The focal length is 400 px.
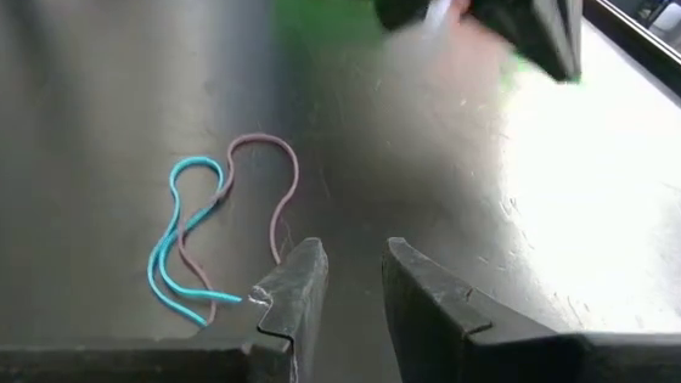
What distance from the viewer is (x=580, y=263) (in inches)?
9.66

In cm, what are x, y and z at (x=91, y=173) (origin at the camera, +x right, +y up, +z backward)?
(-13.7, 1.0, -21.2)

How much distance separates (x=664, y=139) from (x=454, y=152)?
0.221 metres

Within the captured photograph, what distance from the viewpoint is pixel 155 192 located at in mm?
212

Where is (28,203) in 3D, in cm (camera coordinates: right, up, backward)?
(-15.7, -0.6, -19.2)

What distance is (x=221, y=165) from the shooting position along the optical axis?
235 mm

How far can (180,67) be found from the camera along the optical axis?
287mm

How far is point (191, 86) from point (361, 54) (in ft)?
0.501

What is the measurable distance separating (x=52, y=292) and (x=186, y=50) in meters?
0.205

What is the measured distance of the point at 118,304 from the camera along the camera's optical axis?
170 millimetres

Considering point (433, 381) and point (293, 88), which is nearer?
point (433, 381)

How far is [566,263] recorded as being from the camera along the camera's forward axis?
0.796 feet

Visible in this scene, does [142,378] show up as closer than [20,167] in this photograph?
Yes

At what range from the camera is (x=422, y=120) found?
12.02 inches

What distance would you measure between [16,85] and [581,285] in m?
0.366

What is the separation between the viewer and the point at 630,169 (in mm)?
322

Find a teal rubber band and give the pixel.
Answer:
(164, 243)

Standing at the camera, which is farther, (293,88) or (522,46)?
(293,88)
